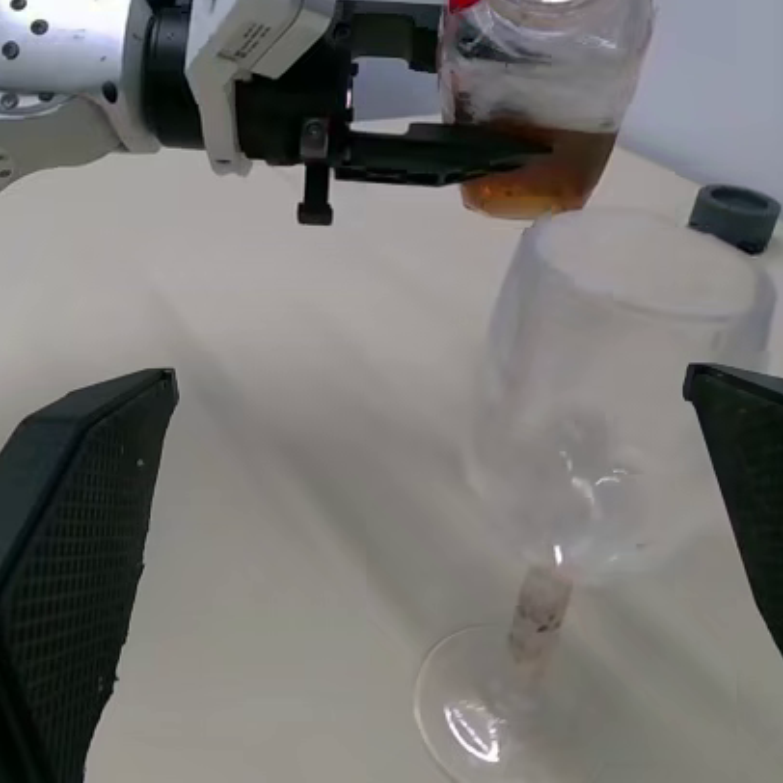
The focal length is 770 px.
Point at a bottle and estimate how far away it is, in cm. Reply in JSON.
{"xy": [548, 20], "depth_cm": 23.6}
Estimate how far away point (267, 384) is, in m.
0.422
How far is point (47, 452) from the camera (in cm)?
7.3
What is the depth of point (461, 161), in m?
0.272
